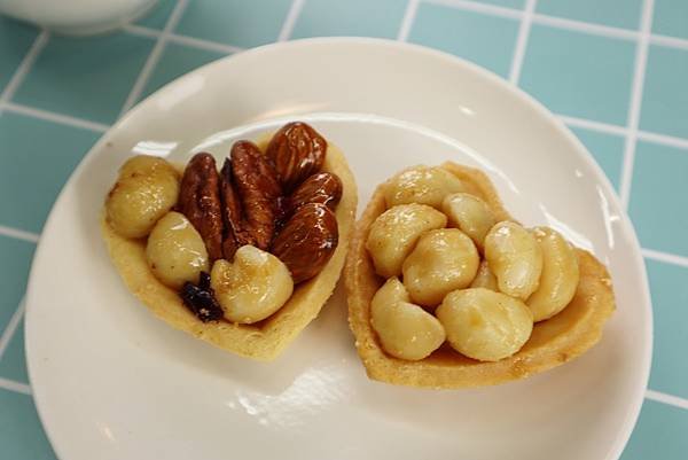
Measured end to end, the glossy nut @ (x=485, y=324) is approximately 2 cm.
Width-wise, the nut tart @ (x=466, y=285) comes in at 6 cm.
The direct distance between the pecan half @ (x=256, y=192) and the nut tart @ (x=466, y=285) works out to 6 cm.
